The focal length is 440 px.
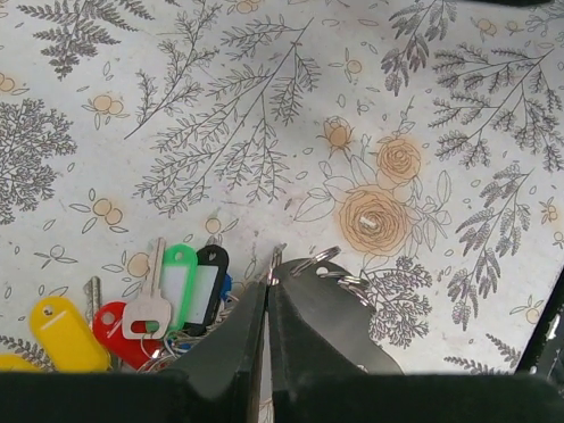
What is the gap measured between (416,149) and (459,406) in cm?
24.6

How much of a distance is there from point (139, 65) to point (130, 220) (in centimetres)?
9.2

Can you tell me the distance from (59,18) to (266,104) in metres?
0.130

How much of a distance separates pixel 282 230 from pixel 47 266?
0.396ft

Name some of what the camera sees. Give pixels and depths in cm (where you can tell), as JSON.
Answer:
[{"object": "green tag", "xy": [179, 288], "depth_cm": 21.9}, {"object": "keys", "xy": [151, 305], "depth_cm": 21.5}, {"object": "keyring", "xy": [324, 256]}, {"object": "black tag", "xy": [210, 285], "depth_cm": 22.2}, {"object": "yellow tag", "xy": [68, 332], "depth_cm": 20.4}]

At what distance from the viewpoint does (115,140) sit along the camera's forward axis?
24.1 cm

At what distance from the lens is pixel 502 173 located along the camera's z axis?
0.267m

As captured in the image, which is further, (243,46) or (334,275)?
(243,46)

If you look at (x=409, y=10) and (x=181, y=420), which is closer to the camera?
(x=181, y=420)

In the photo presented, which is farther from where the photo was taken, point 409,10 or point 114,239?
point 409,10

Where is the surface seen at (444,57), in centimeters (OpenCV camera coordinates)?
(10.3, -9.8, 28.6)

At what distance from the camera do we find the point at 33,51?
0.819 ft

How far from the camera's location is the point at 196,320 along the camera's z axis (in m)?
0.213

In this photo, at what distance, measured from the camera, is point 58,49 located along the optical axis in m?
0.252

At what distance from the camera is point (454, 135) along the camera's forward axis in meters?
0.270

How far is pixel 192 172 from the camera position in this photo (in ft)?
0.791

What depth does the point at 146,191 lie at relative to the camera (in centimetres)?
23.5

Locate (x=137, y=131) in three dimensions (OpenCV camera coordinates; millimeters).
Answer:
(-80, -44, 244)
